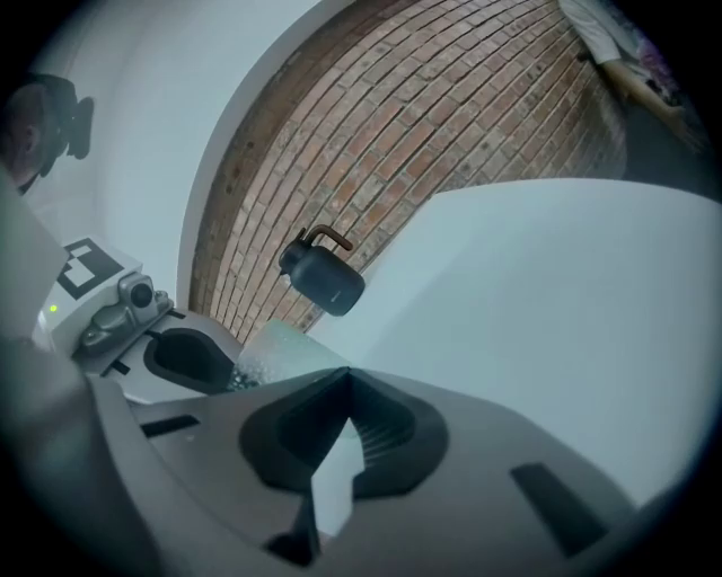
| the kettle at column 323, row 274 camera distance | 38.5cm. |
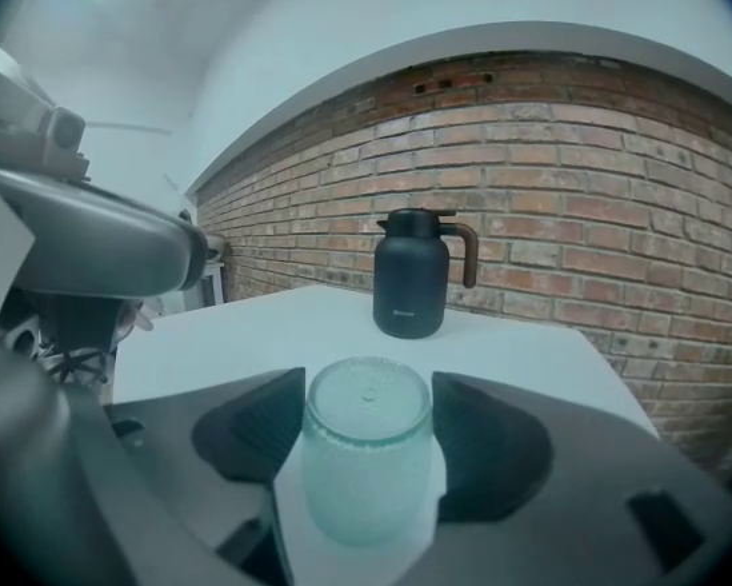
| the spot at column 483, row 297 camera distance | 44.1cm. |
